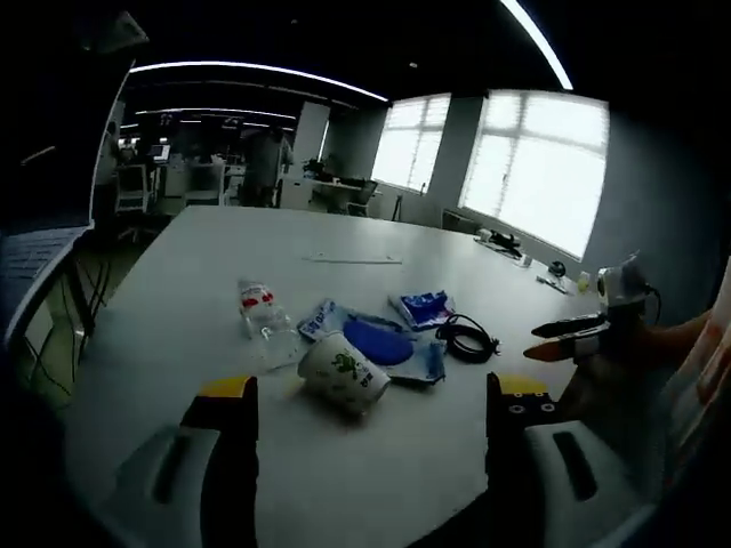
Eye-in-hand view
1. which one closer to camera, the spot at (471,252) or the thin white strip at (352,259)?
The thin white strip at (352,259).
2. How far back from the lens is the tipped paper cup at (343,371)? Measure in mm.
221mm.
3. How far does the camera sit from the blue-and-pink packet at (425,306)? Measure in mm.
462mm.
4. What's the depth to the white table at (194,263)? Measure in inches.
16.6in.
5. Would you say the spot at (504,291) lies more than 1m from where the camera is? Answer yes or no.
No.
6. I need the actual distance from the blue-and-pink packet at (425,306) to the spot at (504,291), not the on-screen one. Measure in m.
0.442m.
